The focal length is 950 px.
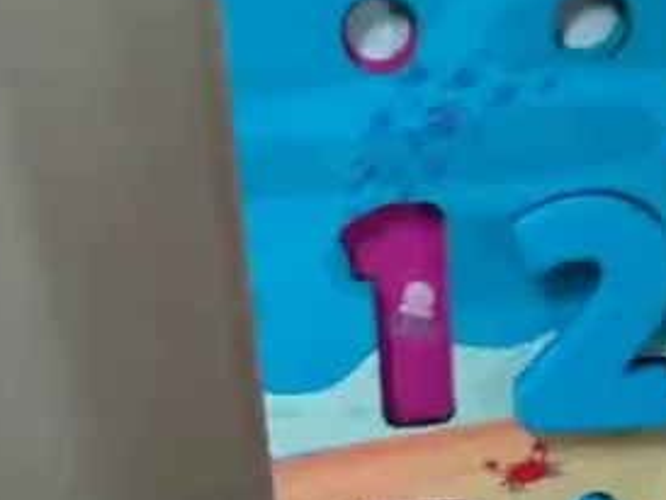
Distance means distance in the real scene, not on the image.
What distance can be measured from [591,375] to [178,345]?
0.075m

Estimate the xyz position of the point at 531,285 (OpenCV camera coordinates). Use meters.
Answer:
(0.035, 0.006, 0.163)

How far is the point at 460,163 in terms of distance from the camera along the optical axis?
16.1 centimetres

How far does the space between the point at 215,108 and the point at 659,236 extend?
0.079 m

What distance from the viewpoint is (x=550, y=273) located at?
0.534ft

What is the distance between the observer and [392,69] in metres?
0.161

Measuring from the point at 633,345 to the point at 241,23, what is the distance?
0.086m

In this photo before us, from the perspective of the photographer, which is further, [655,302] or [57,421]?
[57,421]

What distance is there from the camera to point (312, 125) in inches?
6.40

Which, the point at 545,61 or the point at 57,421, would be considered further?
the point at 57,421

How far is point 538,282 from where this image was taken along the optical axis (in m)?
0.163

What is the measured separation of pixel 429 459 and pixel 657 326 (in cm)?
4.8

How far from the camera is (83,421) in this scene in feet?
0.589

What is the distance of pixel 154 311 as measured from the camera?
0.572ft

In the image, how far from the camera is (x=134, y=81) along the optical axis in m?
0.167

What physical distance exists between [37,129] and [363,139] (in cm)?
5.6

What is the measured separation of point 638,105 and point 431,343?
0.054m

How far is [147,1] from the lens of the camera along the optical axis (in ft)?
0.540

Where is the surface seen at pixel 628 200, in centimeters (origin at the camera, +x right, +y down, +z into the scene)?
(5.1, -0.9, 16.0)

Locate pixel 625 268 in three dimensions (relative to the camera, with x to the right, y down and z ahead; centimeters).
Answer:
(5.0, 0.3, 15.8)
